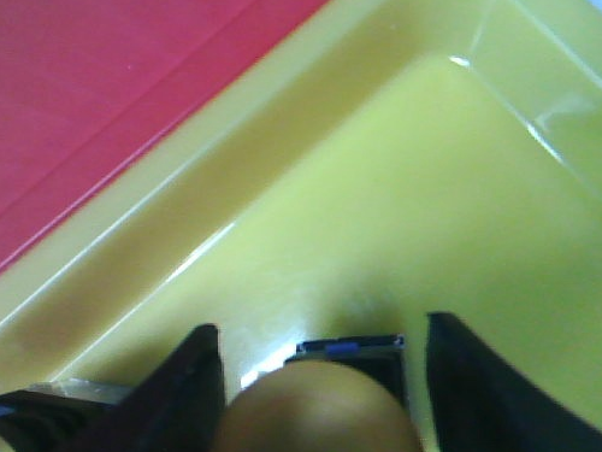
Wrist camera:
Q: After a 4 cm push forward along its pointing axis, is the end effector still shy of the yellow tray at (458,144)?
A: Yep
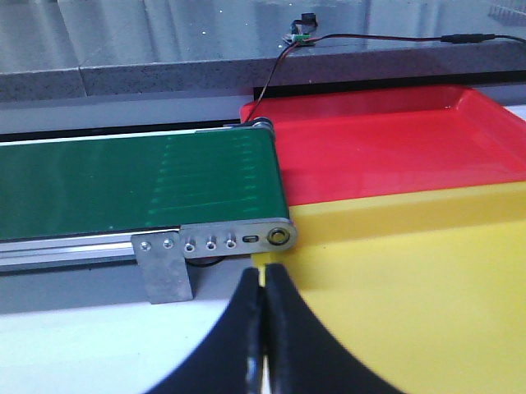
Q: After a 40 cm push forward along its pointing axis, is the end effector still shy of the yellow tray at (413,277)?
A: Nope
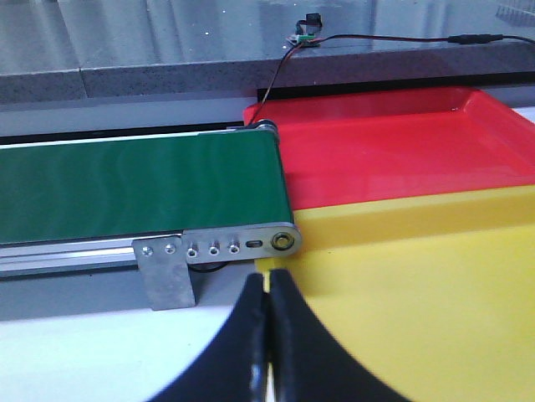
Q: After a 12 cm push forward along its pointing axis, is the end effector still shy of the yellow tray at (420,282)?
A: Yep
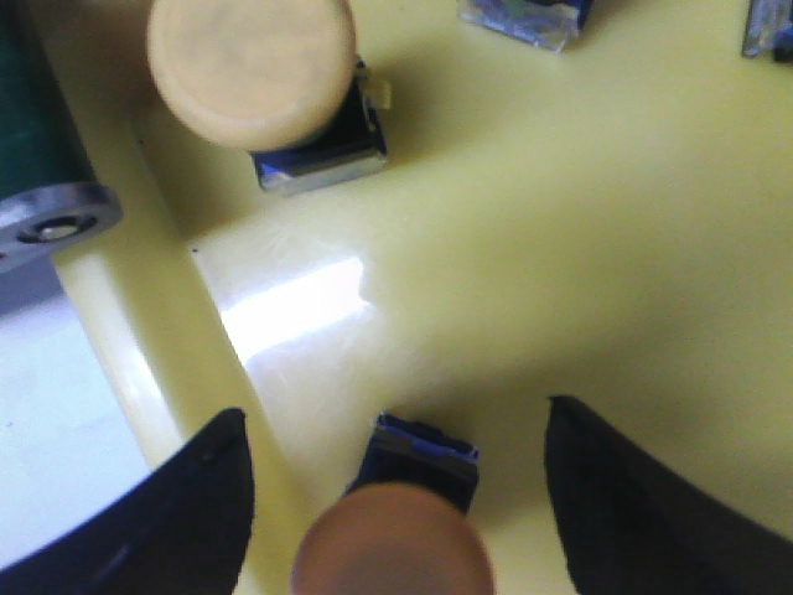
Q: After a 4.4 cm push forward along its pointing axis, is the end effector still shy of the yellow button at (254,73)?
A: Nope
